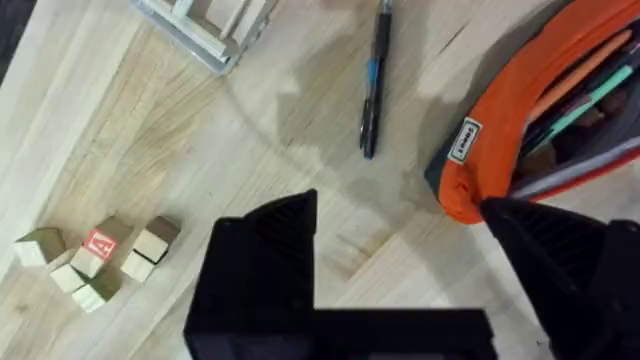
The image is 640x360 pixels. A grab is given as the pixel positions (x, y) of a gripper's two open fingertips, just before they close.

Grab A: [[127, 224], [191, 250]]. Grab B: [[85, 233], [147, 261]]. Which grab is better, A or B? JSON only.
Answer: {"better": "A", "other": "finger_hits_object"}

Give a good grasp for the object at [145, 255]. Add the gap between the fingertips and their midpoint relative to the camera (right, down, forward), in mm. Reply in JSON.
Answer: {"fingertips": [[136, 231], [172, 259]], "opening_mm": 49, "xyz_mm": [-179, 68, 402]}

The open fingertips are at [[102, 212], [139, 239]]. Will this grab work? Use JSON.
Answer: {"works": false, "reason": "off_balance"}

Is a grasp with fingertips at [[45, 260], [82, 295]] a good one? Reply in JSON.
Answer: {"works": false, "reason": "slips"}

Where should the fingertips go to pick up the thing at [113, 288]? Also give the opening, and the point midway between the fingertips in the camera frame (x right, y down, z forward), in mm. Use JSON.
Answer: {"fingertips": [[79, 238], [115, 269]], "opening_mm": 51, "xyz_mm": [-248, 79, 411]}

